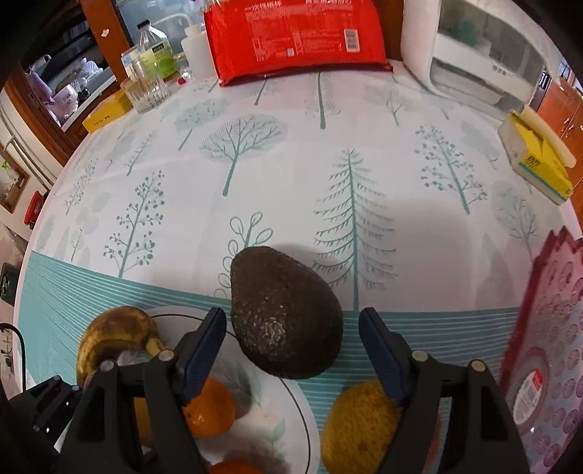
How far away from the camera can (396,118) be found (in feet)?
0.697

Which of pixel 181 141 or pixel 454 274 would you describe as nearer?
pixel 454 274

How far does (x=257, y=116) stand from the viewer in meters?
0.231

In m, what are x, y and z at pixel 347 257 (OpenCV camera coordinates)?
(0.039, 0.005, 0.153)

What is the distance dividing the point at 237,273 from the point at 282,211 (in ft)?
0.243

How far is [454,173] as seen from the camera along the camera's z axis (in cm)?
17.5

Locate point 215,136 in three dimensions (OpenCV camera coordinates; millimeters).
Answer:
(-89, -133, 225)

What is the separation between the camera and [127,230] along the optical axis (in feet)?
0.611

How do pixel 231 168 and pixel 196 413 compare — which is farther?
pixel 231 168

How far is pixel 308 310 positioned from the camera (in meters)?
0.094

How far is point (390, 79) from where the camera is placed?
0.852ft

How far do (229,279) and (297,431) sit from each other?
117mm

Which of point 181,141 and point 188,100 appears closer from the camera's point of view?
point 181,141

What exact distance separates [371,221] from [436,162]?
113mm

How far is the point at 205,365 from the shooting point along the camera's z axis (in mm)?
82

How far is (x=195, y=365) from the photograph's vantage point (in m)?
0.072

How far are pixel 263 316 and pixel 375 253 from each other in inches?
3.80

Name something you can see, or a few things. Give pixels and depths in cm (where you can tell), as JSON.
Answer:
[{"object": "yellow fruit", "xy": [357, 427], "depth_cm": 7.2}, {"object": "pink patterned dish", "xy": [554, 328]}, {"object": "tablecloth", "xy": [328, 175], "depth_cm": 18.3}, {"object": "dark avocado", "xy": [286, 314], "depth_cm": 9.3}]
